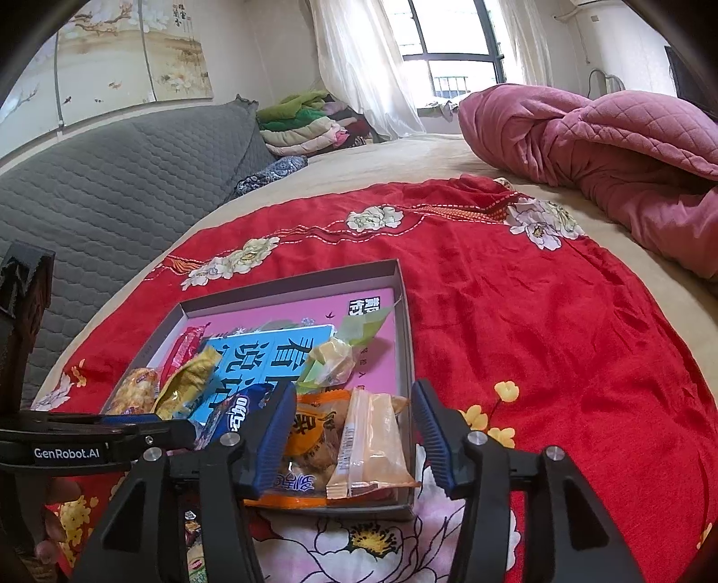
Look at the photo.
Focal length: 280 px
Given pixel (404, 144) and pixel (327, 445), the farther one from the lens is pixel (404, 144).
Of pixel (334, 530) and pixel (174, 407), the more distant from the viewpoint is pixel (174, 407).
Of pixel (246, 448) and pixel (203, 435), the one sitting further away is pixel (203, 435).
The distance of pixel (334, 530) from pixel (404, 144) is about 145.7 centimetres.
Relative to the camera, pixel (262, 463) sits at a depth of 7.1 centimetres.
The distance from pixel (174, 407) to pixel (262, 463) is 17.0 centimetres.
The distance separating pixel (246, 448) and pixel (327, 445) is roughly 5.8 centimetres.
